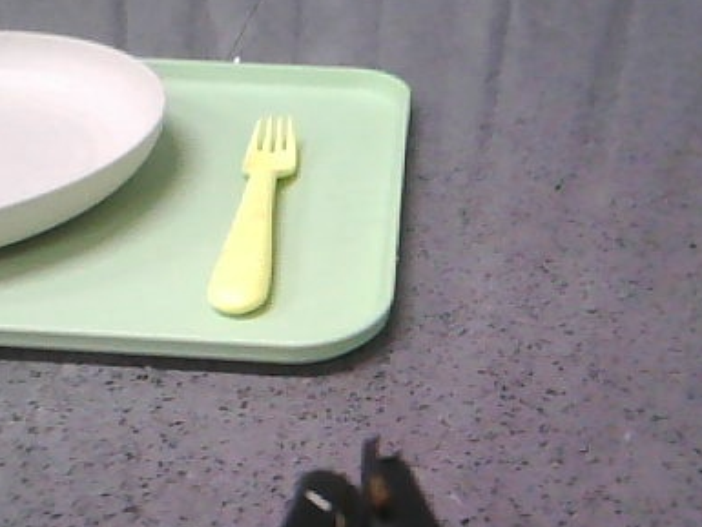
Camera-wise, pixel (433, 325) or pixel (175, 181), which is closer?
Pixel (433, 325)

Camera-wise, pixel (287, 219) or pixel (329, 458), which is closer?
Pixel (329, 458)

Camera-wise, pixel (589, 478) or pixel (301, 225), which is closer?
Pixel (589, 478)

Estimate how far from the lens pixel (186, 281) is.
35.0 centimetres

What is the direct line distance between pixel (301, 225) and pixel (433, 325)?
8.8 centimetres

